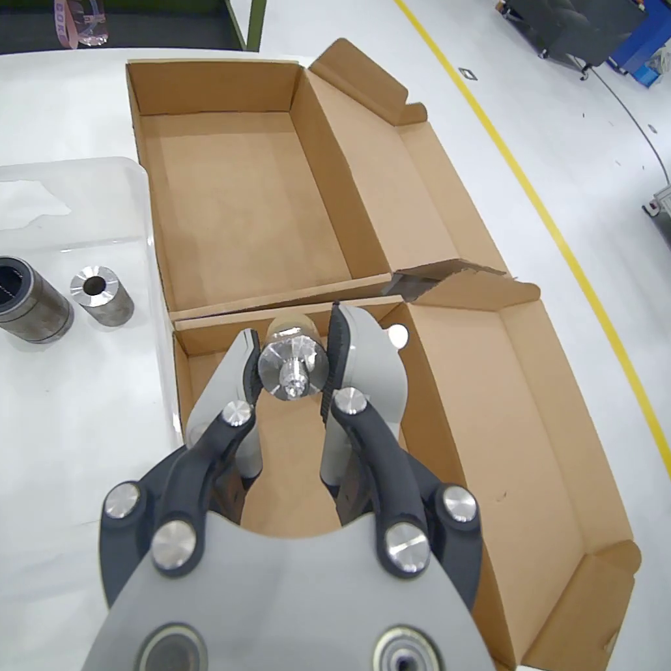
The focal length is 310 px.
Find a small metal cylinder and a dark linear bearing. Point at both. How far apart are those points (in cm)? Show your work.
Small metal cylinder: at (101, 296), depth ≈ 25.7 cm
Dark linear bearing: at (19, 300), depth ≈ 22.3 cm
Difference in the image plane ≈ 4.4 cm
Depth difference = 25.7 − 22.3 = 3.4 cm
Total distance = √(difference in the image plane² + depth difference²) = √(4.4² + 3.4²) = 5.6 cm
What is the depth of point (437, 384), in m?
0.278
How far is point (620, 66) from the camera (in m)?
2.766
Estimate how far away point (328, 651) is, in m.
0.044
